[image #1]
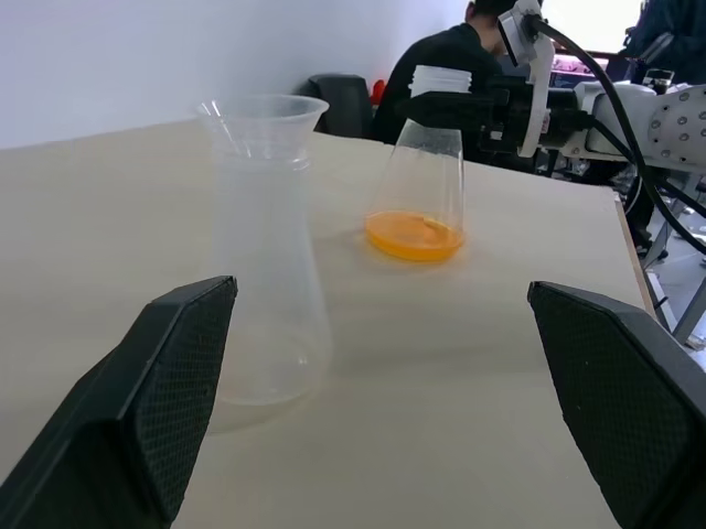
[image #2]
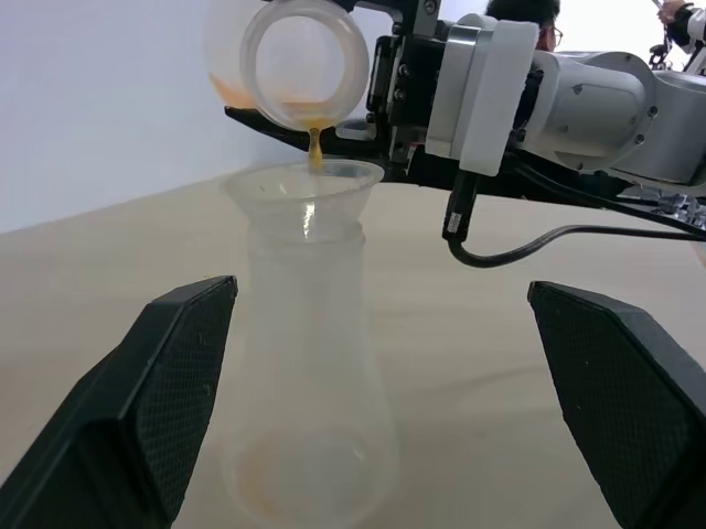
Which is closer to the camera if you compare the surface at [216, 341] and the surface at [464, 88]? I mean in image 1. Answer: surface at [216, 341]
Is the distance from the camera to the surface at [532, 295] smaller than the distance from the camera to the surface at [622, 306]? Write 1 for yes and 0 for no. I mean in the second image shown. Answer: 0
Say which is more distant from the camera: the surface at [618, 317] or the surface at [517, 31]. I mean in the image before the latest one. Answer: surface at [517, 31]
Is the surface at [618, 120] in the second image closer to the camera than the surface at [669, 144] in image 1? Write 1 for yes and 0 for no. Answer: 1
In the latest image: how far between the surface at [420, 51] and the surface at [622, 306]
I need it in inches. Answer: 5.1
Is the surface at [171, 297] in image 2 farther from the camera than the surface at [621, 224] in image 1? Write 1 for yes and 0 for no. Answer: 0
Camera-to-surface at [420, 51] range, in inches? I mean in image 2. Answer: 6.6
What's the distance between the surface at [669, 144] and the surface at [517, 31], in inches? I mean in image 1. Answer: 4.7
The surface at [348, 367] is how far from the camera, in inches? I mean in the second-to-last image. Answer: 10.0
